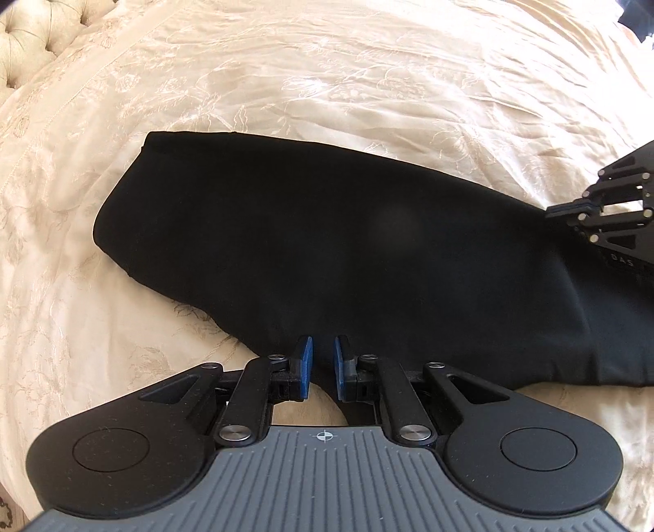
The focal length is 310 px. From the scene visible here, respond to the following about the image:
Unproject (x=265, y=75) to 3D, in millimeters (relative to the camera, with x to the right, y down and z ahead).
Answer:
(-75, -249, 320)

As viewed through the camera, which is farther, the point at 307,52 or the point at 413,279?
the point at 307,52

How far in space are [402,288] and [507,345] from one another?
0.082m

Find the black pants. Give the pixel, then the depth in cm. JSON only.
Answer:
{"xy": [327, 253], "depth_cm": 20.8}

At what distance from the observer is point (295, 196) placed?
22.6 cm

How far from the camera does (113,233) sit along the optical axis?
233 mm

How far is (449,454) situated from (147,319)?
0.233m

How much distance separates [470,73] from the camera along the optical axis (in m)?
0.312

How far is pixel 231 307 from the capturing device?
20.1cm

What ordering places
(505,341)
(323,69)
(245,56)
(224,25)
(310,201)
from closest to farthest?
(505,341), (310,201), (323,69), (245,56), (224,25)

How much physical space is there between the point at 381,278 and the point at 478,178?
14.3 centimetres

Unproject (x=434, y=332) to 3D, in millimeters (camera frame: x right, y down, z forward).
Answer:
(69, 38, 181)

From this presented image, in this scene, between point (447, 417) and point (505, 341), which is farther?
point (505, 341)

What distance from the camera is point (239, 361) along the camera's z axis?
195 millimetres

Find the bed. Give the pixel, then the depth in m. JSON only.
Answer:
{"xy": [368, 82], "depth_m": 0.305}

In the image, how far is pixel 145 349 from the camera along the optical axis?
20.1cm

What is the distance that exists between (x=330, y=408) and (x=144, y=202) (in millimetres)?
232

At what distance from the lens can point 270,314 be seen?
193 millimetres

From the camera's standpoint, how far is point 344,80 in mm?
309
